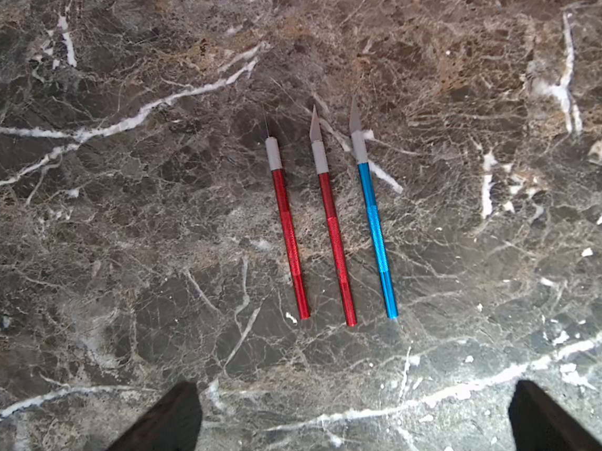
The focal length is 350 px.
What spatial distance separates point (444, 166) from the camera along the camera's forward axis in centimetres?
21.5

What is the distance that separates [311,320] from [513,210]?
0.15 m

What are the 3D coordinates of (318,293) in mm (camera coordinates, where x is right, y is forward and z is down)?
(13, 241, 42)

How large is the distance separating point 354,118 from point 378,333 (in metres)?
0.13

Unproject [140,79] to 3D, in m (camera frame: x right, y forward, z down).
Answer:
(-0.116, 0.274, -0.101)

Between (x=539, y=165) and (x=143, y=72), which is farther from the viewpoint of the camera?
(x=143, y=72)

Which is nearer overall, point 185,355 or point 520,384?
point 520,384

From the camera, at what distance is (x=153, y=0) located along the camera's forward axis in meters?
0.27

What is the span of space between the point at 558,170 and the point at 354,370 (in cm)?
17.6

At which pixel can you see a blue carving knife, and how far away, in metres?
(379, 242), 0.222 metres

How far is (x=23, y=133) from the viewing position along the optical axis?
0.30 metres

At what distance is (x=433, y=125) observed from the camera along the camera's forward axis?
216 millimetres

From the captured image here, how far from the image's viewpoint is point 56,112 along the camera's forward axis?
11.58 inches

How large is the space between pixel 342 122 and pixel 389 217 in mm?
68

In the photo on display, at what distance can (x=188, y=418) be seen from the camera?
100mm

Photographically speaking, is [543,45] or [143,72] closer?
[543,45]

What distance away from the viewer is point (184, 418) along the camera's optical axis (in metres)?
0.10

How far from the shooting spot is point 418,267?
0.727 feet
